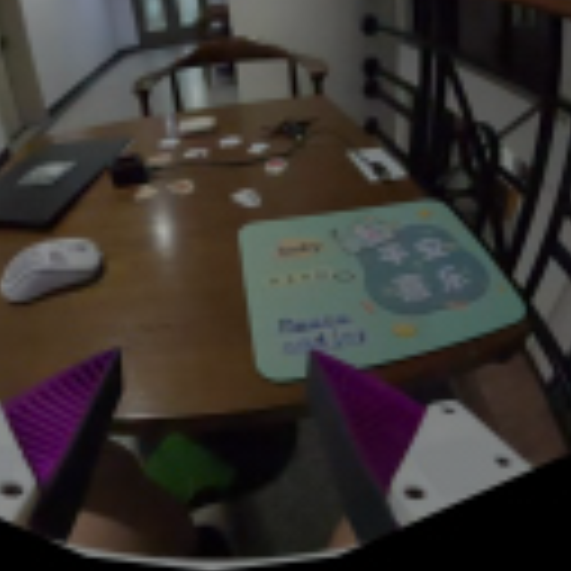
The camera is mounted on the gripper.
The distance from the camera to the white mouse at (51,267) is 35.4 cm.
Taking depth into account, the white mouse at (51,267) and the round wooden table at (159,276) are 11.5 cm apart.
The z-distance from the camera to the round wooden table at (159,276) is 38.8 cm.
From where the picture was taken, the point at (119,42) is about 557.4 cm away.
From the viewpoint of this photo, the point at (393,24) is 150.6 cm away.
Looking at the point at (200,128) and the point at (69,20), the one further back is the point at (69,20).
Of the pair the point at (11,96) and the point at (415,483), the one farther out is the point at (11,96).
